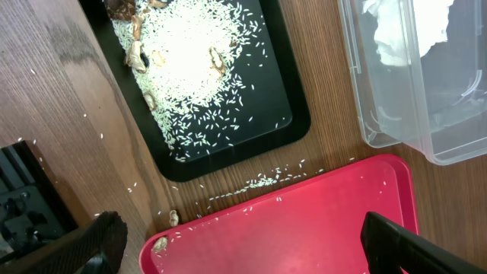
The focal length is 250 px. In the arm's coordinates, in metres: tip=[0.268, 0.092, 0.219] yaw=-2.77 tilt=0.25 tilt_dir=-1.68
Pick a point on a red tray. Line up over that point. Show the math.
Red tray: pixel (288, 232)
Where the gripper would land: (222, 122)
Error right in the picture ≈ 0.097 m
Error up in the picture ≈ -0.170 m
Picture right, in the arm's axes = (cos(yaw), sin(yaw)) = (cos(-2.77), sin(-2.77)) = (-0.932, -0.363)
Picture up, in the arm's axes = (-sin(yaw), cos(yaw)) = (0.363, -0.932)
Move = error right * picture right + error up * picture up = 0.097 * (-0.932, -0.363) + (-0.170) * (0.363, -0.932) = (-0.152, 0.123) m
New position = tip + move = (0.268, 0.092) + (-0.152, 0.123) = (0.116, 0.215) m
Distance to move = sqrt((-0.152)^2 + 0.123^2) = 0.196 m
Lined up before moving (within 0.02 m)? 0.196 >= 0.02, so no
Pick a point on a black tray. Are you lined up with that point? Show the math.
Black tray: pixel (275, 103)
Where the gripper would land: (222, 122)
Error right in the picture ≈ 0.068 m
Error up in the picture ≈ 0.025 m
Picture right, in the arm's axes = (cos(yaw), sin(yaw)) = (cos(-2.77), sin(-2.77)) = (-0.932, -0.363)
Picture up, in the arm's axes = (-sin(yaw), cos(yaw)) = (0.363, -0.932)
Move = error right * picture right + error up * picture up = 0.068 * (-0.932, -0.363) + 0.025 * (0.363, -0.932) = (-0.054, -0.048) m
New position = tip + move = (0.268, 0.092) + (-0.054, -0.048) = (0.214, 0.044) m
Distance to move = sqrt((-0.054)^2 + (-0.048)^2) = 0.072 m
Lined up (within 0.02 m)? 0.072 >= 0.02, so no
